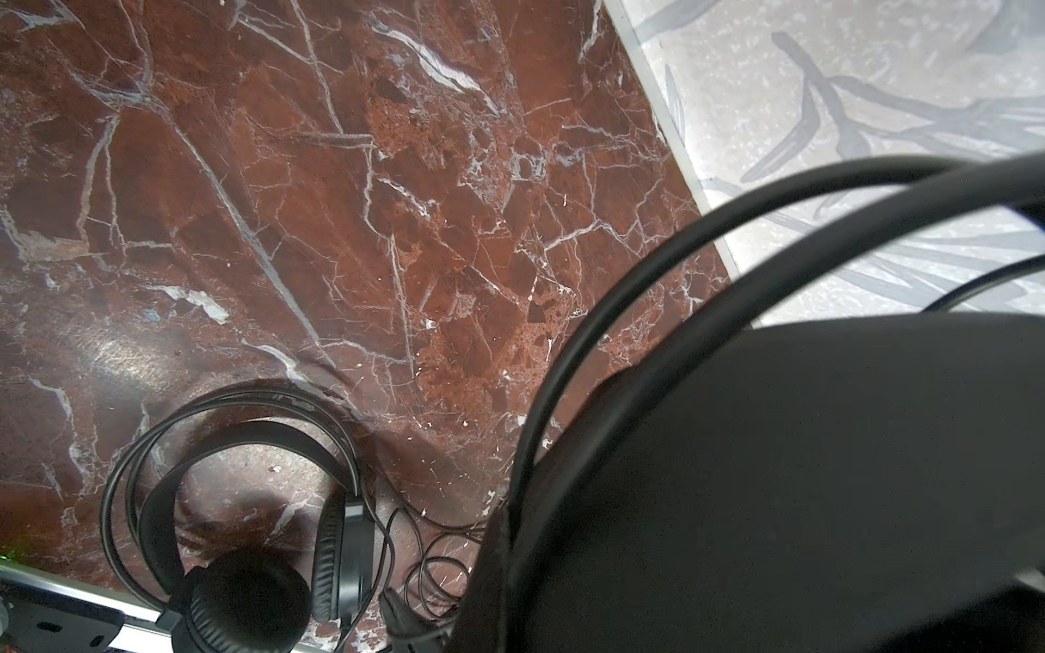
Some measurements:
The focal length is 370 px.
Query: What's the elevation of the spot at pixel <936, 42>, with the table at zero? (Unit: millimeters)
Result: 227
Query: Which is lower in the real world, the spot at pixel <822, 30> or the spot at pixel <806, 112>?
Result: spot at pixel <806, 112>
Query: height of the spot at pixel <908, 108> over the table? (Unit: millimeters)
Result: 208
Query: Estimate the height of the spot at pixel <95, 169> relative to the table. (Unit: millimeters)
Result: 0
